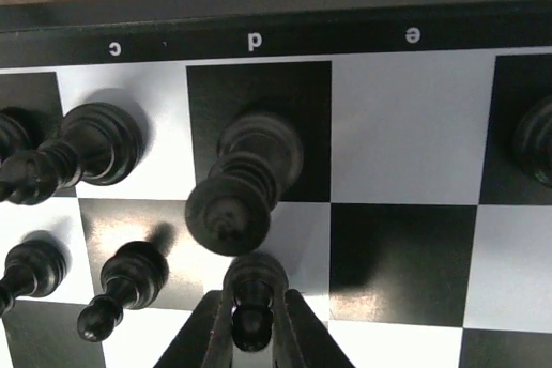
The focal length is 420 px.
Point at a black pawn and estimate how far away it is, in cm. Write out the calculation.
Location: (134, 276)
Edges: (79, 332), (159, 252)
Size in the image = sqrt((159 - 79)^2 + (332 - 252)^2) = 113 px
Physical size ≈ 2.6 cm
Distance from the camera = focal length * physical size / size in the image = 420 * 2.6 / 113 = 9.7 cm
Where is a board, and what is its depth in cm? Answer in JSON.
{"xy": [441, 264], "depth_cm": 9.6}
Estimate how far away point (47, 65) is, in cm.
9.7
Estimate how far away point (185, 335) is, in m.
0.071
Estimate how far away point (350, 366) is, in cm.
6.1
